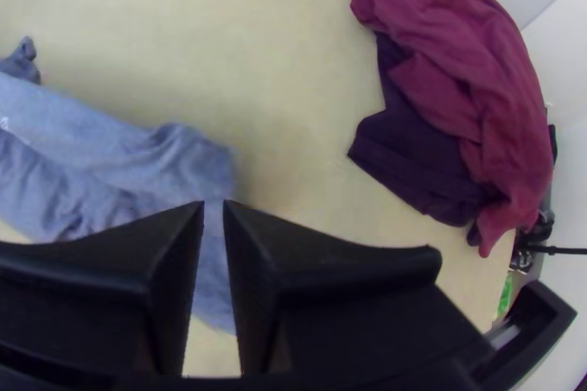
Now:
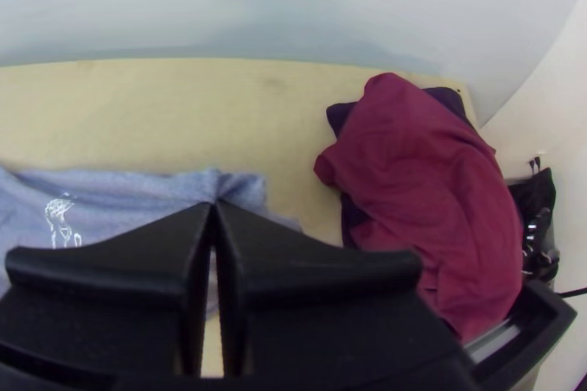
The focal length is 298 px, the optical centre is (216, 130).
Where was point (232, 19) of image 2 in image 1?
out of view
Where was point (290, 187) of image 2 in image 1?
[323, 26]
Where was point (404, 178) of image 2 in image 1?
[441, 20]
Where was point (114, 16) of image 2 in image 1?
out of view
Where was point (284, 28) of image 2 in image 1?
out of view
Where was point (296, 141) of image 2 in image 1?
out of view
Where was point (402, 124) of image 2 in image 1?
out of view
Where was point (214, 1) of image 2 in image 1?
out of view
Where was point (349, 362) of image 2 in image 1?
on the gripper
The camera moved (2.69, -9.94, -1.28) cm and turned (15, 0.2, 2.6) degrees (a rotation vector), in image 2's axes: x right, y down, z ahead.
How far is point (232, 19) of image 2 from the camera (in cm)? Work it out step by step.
Match in image 1: out of view, so can't triangulate
Depth: about 41.9 cm
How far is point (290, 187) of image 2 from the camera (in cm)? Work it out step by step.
Match in image 1: (323, 26)
Lens distortion: too large to triangulate
Depth: about 31.6 cm
